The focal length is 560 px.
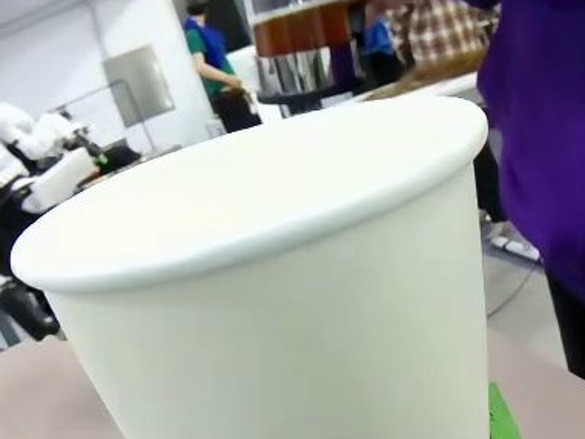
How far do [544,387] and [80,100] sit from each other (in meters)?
6.314

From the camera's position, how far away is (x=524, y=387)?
14.87 inches

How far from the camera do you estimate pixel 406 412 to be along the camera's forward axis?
0.072 m

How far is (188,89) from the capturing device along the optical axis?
6267 millimetres

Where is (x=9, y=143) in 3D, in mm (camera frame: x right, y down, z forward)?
(-1258, -359, 2281)

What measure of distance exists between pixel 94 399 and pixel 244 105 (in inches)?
172.15

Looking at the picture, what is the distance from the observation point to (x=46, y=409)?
0.615 metres

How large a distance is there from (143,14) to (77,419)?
20.365ft

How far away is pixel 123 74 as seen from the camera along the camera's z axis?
6.039 meters

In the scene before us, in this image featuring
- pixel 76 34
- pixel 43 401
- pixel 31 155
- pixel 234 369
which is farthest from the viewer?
pixel 76 34

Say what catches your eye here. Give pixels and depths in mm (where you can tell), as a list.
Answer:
- cup (292, 395): 66 mm
- jug (294, 11)

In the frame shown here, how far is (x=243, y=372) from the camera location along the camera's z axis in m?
0.064

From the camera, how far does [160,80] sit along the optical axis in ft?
20.233

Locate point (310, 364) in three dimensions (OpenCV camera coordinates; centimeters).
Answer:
(0.2, 1.7, 6.5)

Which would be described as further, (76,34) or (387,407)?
(76,34)

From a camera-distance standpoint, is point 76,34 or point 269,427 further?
point 76,34

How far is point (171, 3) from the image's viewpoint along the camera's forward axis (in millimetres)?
6085
